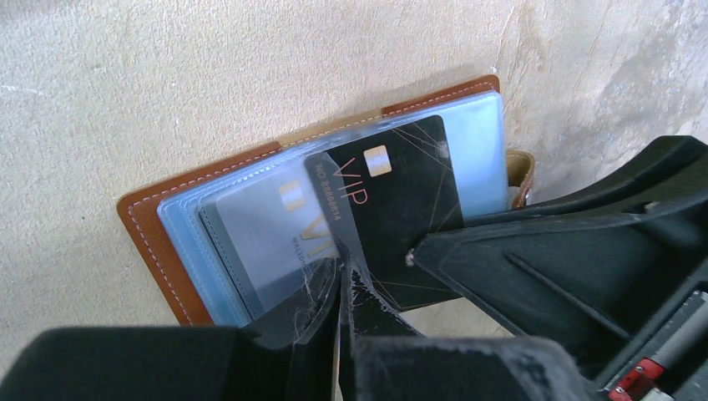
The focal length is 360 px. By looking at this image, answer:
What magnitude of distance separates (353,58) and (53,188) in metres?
0.110

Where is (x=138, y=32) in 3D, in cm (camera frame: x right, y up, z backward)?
(-6.7, 5.2, -10.8)

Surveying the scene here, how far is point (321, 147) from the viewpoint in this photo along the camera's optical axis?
13.4 cm

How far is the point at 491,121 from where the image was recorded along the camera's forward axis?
143 mm

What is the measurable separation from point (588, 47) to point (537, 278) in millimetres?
145

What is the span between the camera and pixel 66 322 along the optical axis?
0.395 ft

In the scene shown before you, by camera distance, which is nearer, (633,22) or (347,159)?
(347,159)

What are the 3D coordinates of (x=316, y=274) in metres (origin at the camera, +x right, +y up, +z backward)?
(-0.014, -0.023, -0.118)

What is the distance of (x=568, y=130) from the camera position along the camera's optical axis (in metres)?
0.212

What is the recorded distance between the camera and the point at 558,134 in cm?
20.9

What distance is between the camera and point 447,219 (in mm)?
152

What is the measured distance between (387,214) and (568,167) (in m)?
0.142

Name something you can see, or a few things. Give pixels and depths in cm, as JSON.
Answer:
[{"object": "silvery-grey credit card", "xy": [259, 234], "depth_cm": 13.1}, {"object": "black credit card", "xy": [408, 209], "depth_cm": 14.7}, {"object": "brown card holder", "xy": [150, 243], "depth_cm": 12.2}]

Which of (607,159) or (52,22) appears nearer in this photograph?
(52,22)

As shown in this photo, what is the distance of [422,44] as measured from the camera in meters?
0.153

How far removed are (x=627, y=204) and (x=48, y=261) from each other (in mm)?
196

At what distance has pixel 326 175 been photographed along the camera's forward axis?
0.135 meters

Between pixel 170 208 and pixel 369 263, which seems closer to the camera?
pixel 170 208
